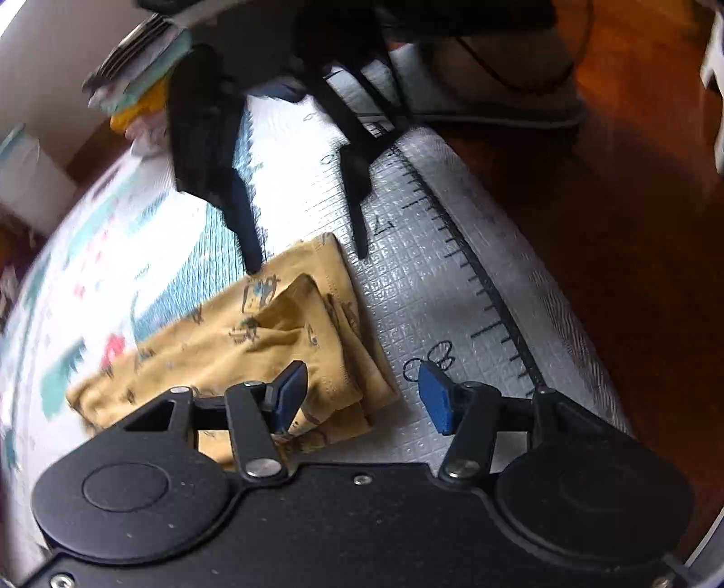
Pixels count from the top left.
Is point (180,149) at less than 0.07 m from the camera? no
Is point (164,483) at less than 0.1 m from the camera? yes
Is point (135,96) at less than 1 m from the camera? yes
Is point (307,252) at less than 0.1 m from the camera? no
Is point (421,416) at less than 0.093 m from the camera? no
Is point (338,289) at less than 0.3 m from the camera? yes
